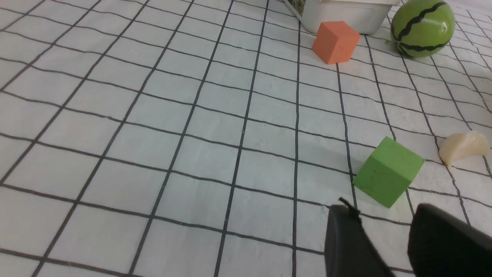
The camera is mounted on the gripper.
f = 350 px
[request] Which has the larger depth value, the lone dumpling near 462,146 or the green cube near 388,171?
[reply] lone dumpling
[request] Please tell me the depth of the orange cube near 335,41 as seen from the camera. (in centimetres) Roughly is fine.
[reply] 39
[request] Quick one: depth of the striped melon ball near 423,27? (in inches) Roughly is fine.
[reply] 17
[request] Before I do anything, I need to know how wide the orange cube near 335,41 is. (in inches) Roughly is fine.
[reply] 2
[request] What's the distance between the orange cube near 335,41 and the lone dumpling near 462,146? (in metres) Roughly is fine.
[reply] 0.17
